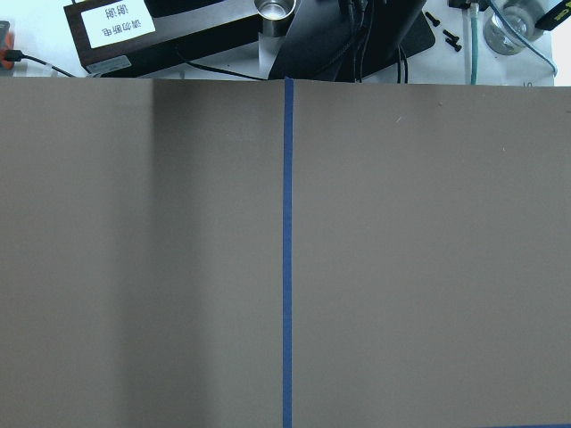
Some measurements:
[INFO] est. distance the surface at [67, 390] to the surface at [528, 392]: 0.510 metres
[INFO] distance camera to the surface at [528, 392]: 0.468 metres
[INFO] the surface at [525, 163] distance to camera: 0.490 metres
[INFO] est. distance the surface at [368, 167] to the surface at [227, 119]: 0.171 metres
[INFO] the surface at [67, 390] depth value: 0.437 metres
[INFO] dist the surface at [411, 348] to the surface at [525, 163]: 0.256 metres
